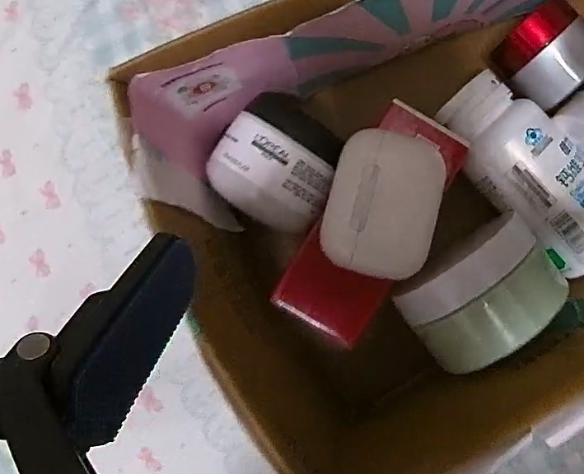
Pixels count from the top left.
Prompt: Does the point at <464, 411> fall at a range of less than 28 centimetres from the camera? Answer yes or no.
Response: yes

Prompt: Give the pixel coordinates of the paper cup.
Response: No paper cup in view, so I can't say.

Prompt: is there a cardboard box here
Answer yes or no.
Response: yes

